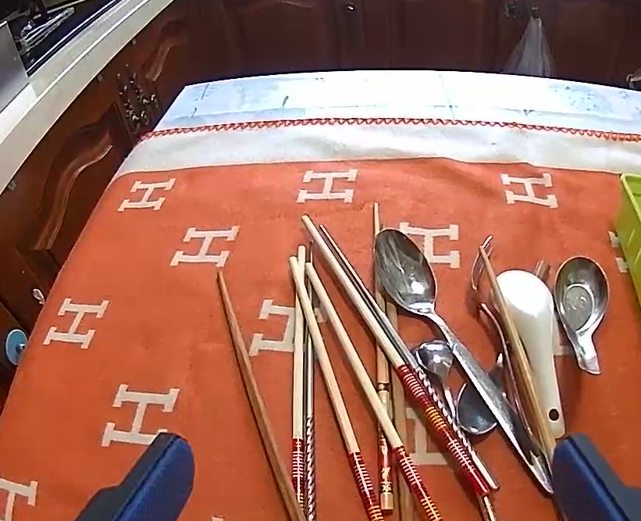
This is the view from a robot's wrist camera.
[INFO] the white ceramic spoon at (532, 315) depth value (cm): 27.3
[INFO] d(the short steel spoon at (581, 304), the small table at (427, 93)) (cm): 32.8
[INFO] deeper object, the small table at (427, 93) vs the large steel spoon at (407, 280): small table
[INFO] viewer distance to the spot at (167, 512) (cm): 9.7
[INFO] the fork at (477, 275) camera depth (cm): 32.2
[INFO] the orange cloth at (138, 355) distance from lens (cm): 31.4
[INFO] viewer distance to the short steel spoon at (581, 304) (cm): 29.4
